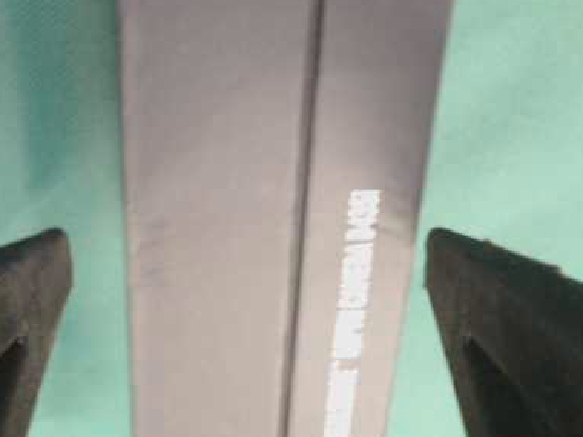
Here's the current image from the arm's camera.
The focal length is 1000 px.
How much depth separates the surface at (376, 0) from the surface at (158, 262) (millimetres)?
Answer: 26 mm.
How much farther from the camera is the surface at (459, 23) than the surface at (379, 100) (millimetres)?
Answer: 89 mm.
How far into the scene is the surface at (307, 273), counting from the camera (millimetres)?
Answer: 180 mm.
